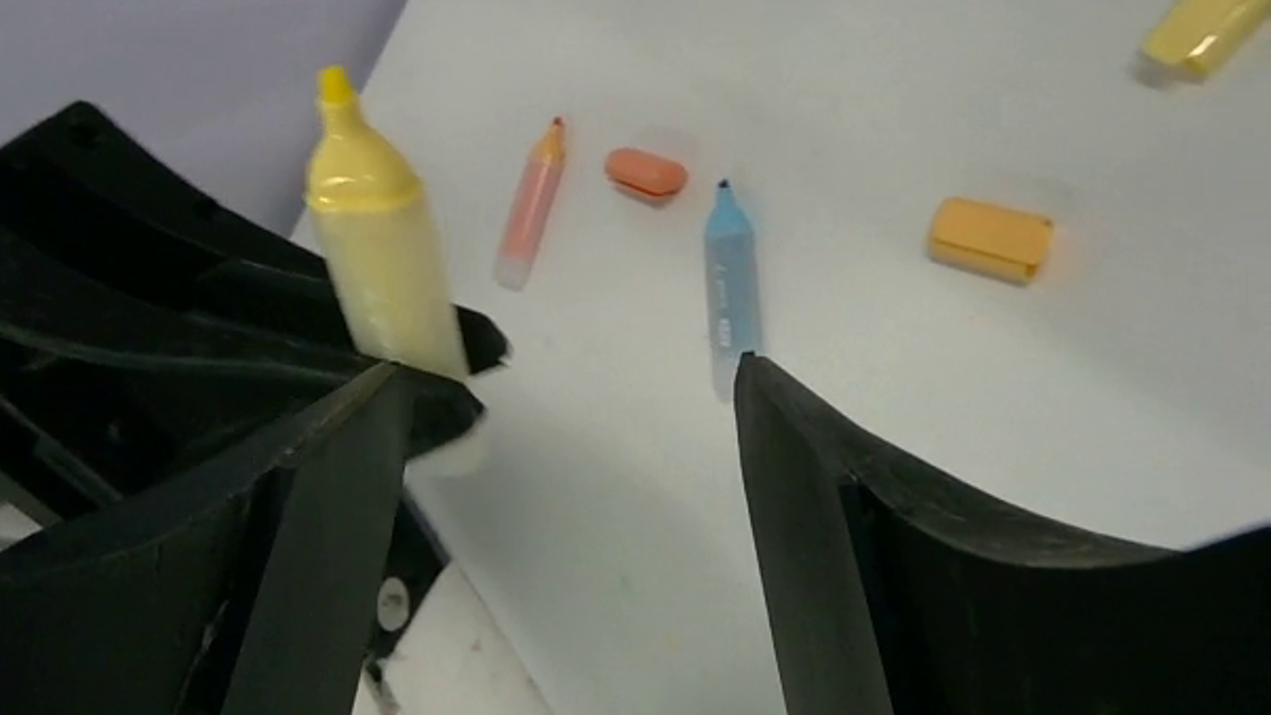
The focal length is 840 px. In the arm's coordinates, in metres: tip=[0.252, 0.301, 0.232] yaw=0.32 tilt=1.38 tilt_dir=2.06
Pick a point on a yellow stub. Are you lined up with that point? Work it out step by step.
Yellow stub: pixel (979, 237)
Spot straight below the gripper: (991, 511)
Error right in the picture ≈ 0.023 m
Error up in the picture ≈ 0.090 m
Picture right, in the arm's axes = (cos(yaw), sin(yaw)) = (cos(0.32), sin(0.32)) = (0.949, 0.315)
Picture up, in the arm's axes = (-sin(yaw), cos(yaw)) = (-0.315, 0.949)
Move = error right * picture right + error up * picture up = 0.023 * (0.949, 0.315) + 0.090 * (-0.315, 0.949) = (-0.007, 0.093) m
New position = tip + move = (0.252, 0.301) + (-0.007, 0.093) = (0.245, 0.394) m
Length of the move = sqrt((-0.007)^2 + 0.093^2) = 0.093 m
Lined up (within 0.02 m)? 0.093 >= 0.02, so no
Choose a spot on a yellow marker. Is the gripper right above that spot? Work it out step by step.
Yellow marker: pixel (365, 195)
Spot straight below the gripper: (991, 511)
Error right in the picture ≈ -0.026 m
Error up in the picture ≈ 0.036 m
Picture right, in the arm's axes = (cos(yaw), sin(yaw)) = (cos(0.32), sin(0.32)) = (0.949, 0.315)
Picture up, in the arm's axes = (-sin(yaw), cos(yaw)) = (-0.315, 0.949)
Move = error right * picture right + error up * picture up = -0.026 * (0.949, 0.315) + 0.036 * (-0.315, 0.949) = (-0.036, 0.026) m
New position = tip + move = (0.252, 0.301) + (-0.036, 0.026) = (0.216, 0.327) m
Length of the move = sqrt((-0.036)^2 + 0.026^2) = 0.044 m
Lined up (within 0.02 m)? 0.044 >= 0.02, so no
